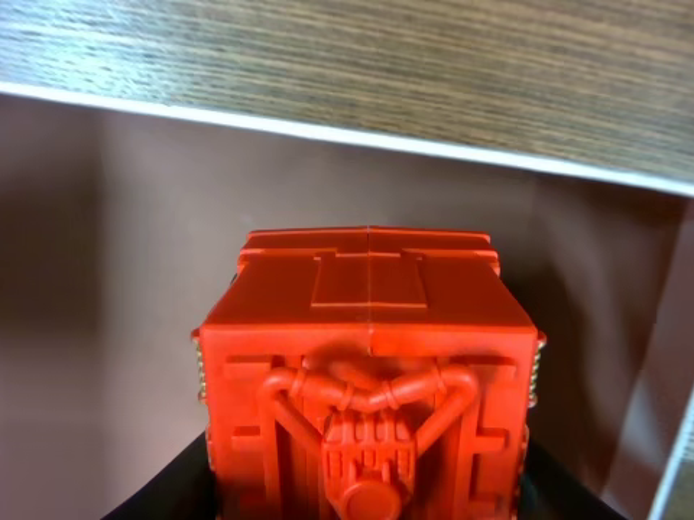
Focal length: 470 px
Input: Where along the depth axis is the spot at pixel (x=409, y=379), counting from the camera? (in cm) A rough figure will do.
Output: About 6 centimetres.
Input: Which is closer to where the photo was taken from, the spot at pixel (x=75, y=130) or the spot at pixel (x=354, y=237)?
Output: I'd say the spot at pixel (x=354, y=237).
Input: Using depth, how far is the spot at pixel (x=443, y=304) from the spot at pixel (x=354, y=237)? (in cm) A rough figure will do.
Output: Best guess: 3 centimetres.
